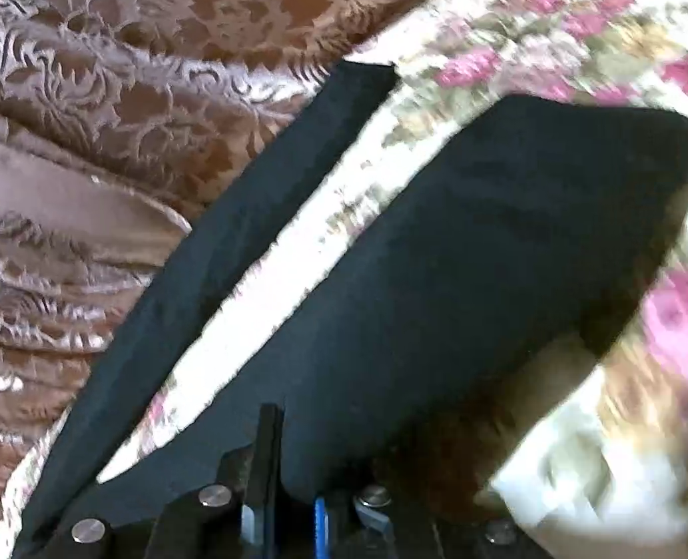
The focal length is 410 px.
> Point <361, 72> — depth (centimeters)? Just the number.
34.2
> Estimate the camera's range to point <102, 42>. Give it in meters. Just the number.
0.402
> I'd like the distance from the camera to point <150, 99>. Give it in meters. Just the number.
0.436
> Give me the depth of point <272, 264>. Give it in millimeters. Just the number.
323
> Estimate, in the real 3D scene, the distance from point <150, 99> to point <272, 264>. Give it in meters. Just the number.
0.302
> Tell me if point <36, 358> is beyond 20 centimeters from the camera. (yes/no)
yes
